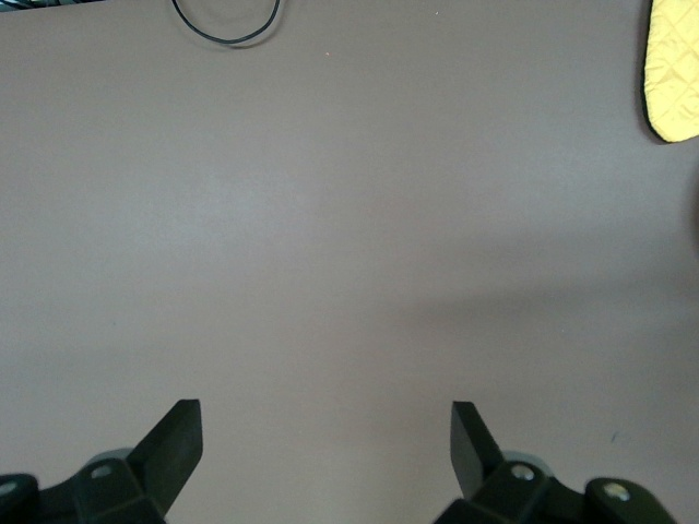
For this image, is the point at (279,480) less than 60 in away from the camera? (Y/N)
Y

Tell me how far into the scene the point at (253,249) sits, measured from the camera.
around 23.6 in

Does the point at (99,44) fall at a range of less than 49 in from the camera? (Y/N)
Y

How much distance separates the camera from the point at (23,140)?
around 23.3 in

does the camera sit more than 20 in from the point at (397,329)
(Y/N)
Y

